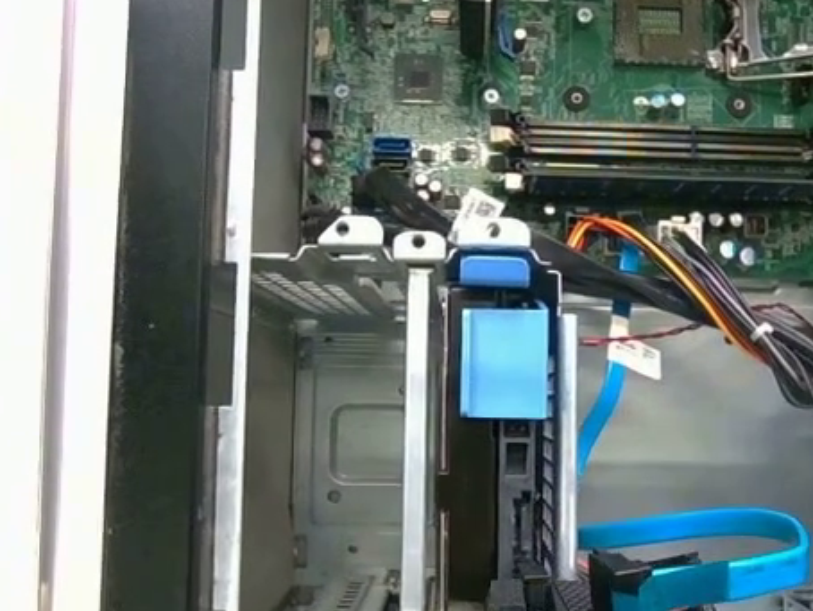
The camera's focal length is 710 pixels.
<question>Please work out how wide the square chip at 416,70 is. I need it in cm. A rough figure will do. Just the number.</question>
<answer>2</answer>
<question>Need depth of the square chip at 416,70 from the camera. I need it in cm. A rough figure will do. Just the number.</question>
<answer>32</answer>
